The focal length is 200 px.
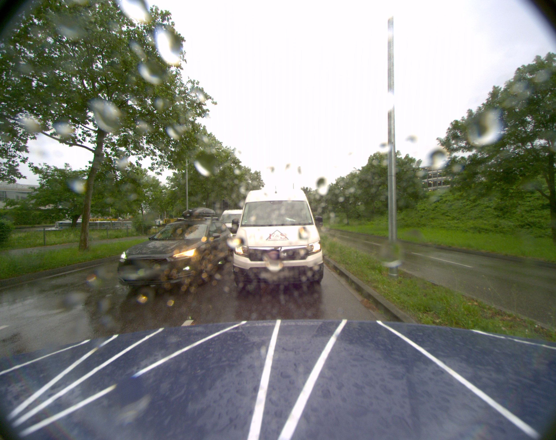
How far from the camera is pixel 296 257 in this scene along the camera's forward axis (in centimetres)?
385

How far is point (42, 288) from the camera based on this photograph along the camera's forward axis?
5.57 metres

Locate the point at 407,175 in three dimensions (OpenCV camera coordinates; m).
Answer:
(14.01, -5.08, 21.40)

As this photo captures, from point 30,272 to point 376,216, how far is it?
43.1 metres

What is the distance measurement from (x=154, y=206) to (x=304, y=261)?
173ft

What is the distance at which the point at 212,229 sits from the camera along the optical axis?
6.35 m

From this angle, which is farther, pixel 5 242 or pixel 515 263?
pixel 5 242

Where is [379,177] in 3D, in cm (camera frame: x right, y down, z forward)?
(1178, -527, 2293)

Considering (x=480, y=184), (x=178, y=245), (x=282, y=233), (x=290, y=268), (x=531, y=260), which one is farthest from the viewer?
(x=480, y=184)

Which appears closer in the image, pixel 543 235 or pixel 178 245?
pixel 178 245

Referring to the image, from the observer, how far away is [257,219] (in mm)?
6028

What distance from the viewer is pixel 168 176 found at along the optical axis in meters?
21.8

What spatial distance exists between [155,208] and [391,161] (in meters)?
51.5

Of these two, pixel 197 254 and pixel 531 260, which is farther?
pixel 531 260

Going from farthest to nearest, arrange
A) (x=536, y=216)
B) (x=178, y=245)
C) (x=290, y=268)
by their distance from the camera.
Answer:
(x=536, y=216)
(x=178, y=245)
(x=290, y=268)

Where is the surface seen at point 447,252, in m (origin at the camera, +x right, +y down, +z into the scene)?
(9.66, 1.76, 11.17)

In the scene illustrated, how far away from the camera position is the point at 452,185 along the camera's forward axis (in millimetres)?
12074

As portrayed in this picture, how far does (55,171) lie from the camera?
2304 cm

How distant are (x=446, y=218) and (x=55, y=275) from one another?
30.6m

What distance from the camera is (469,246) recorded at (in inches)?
408

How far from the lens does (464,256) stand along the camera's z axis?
10.4 meters

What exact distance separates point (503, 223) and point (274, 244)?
2121 centimetres

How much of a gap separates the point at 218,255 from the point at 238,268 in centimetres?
251
